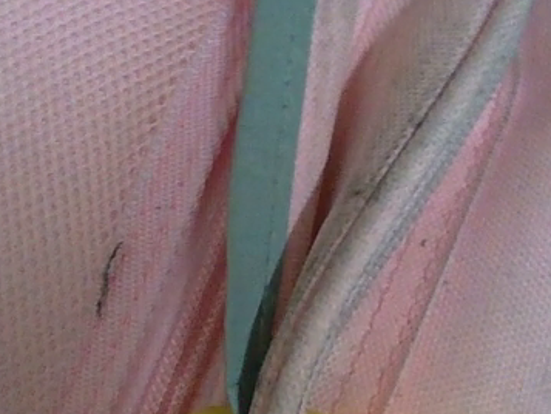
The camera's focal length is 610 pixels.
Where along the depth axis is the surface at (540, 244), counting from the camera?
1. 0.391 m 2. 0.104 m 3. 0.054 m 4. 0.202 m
2
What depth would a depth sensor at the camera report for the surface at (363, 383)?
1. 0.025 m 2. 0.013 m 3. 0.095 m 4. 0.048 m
3
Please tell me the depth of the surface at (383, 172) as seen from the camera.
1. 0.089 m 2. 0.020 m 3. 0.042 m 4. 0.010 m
1
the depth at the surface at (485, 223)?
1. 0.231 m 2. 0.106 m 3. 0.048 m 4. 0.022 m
2
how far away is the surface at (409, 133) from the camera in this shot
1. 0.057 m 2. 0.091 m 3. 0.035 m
2
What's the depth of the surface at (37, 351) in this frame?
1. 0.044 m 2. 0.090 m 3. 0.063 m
2
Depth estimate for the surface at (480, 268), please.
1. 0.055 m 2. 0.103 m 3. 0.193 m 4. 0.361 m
2
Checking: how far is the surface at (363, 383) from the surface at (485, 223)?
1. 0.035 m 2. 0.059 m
1
